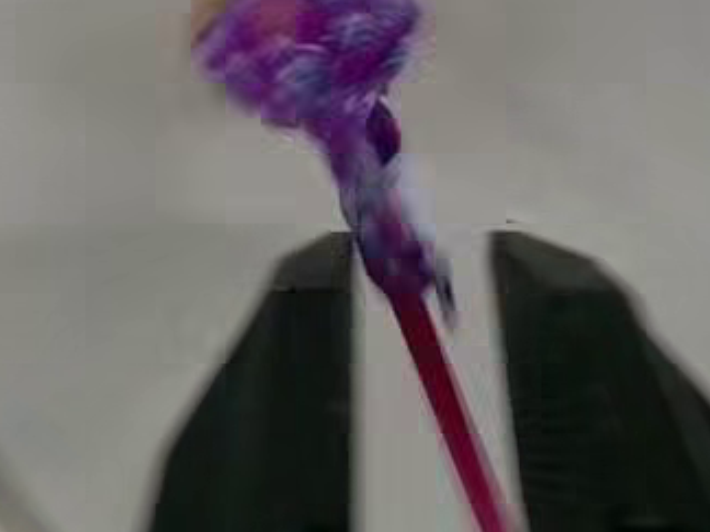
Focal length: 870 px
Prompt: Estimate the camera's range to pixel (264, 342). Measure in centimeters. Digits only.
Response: 7.9

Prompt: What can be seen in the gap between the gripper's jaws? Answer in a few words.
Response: A thin red stick

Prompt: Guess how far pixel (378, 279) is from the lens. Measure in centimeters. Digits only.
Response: 10.1

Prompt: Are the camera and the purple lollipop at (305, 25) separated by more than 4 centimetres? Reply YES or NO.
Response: YES

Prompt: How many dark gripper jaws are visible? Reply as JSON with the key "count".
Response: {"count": 2}

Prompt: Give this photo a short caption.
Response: Shiny purple-wrapped item on a stick near open gripper

